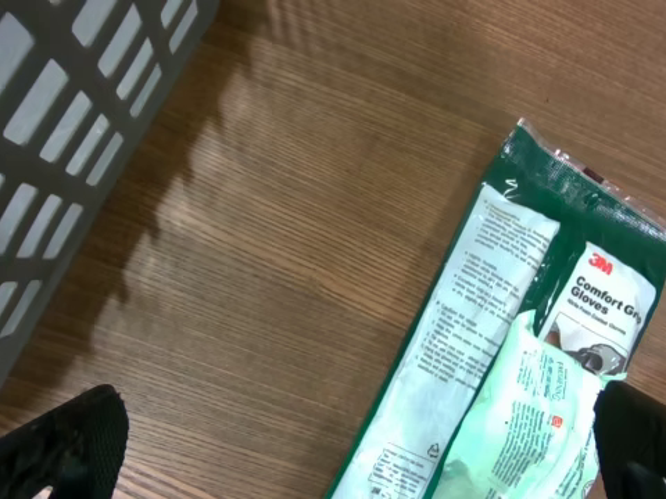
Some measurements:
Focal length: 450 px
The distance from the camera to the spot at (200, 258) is 25.8 cm.
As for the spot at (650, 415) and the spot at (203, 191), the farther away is the spot at (203, 191).
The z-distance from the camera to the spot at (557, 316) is 25.6 cm.
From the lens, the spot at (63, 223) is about 19.8 cm away.
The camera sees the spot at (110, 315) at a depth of 25.1 cm.
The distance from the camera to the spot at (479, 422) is 24.3 cm.
